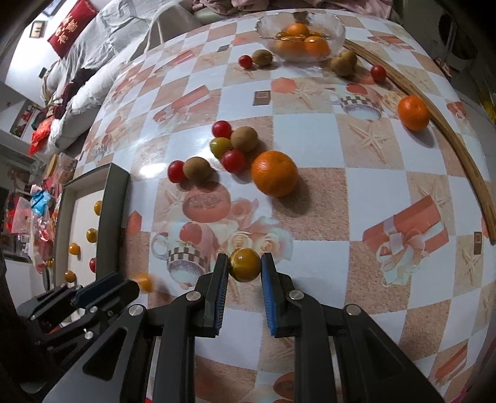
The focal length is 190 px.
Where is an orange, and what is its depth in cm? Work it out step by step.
Position in the image: (274, 172)
Opposite edges: (257, 156), (292, 191)
Size in the image = √((292 - 257)² + (191 - 156)²) = 49 px
Actual size ≈ 3.8 cm
Depth = focal length · actual size / size in the image = 190 · 3.8 / 49 = 14.7 cm
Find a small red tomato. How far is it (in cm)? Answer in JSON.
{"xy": [176, 175], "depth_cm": 18.5}
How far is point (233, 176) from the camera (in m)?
0.180
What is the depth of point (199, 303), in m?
0.070
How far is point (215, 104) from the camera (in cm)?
21.1
